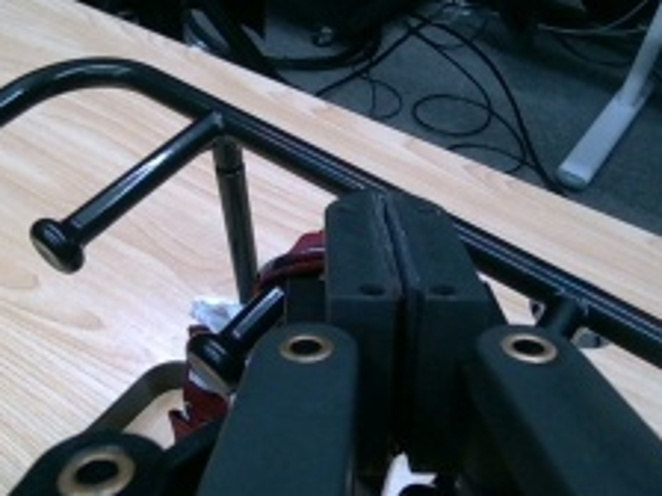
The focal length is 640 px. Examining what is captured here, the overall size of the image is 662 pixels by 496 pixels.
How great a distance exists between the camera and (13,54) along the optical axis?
507 millimetres

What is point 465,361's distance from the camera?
78 millimetres

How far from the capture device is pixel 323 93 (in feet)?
5.072

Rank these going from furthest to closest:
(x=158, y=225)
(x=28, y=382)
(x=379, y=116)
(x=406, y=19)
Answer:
(x=406, y=19)
(x=379, y=116)
(x=158, y=225)
(x=28, y=382)

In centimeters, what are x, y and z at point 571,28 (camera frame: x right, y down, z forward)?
(66.2, -60.6, 174.2)

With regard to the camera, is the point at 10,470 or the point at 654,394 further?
the point at 654,394

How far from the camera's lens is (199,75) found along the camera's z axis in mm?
494

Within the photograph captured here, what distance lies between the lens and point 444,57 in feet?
5.476

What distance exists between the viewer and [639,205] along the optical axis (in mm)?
1312

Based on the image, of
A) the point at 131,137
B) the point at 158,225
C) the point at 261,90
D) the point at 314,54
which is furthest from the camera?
the point at 314,54

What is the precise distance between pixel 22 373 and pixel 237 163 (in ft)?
0.714

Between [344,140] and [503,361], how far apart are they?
1.263 feet

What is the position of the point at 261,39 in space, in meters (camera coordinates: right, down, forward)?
(-0.178, -0.536, 1.629)

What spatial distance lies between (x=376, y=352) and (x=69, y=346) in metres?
0.285

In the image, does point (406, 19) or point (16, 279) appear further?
point (406, 19)

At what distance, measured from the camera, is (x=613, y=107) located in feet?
4.893

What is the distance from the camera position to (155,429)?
28.9 cm

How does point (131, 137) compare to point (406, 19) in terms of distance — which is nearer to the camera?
point (131, 137)

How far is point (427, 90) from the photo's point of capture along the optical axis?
1569mm

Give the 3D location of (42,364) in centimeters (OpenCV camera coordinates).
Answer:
(-14.4, 5.8, 32.1)

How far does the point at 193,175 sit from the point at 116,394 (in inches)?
6.23

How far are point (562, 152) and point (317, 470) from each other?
148.3 cm

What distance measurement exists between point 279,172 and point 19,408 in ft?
0.671
